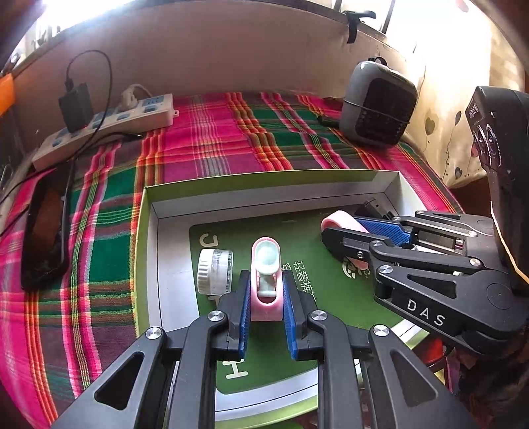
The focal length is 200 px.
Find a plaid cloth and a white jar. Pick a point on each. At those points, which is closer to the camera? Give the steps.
Plaid cloth: at (212, 145), depth ≈ 21.1 cm
White jar: at (215, 271), depth ≈ 10.4 cm
Depths: 10.4 < 21.1
Closer: white jar
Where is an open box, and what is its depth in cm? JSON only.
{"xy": [147, 231], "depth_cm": 11.6}
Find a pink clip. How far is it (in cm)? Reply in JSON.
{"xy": [266, 280], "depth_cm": 11.1}
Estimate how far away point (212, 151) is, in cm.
20.5
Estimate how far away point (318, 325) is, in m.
0.073
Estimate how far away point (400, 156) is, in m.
0.289
